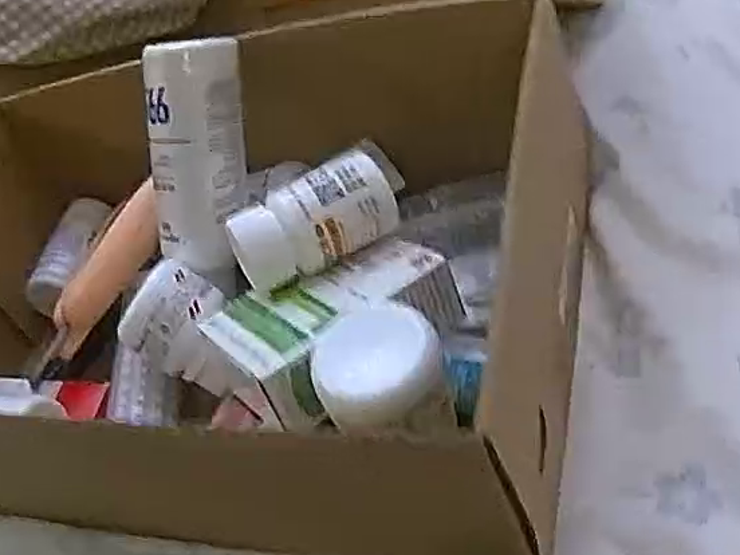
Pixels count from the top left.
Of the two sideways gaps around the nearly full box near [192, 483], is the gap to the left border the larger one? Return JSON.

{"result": "no"}

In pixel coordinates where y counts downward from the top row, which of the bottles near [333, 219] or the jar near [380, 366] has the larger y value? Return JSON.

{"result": "the jar"}

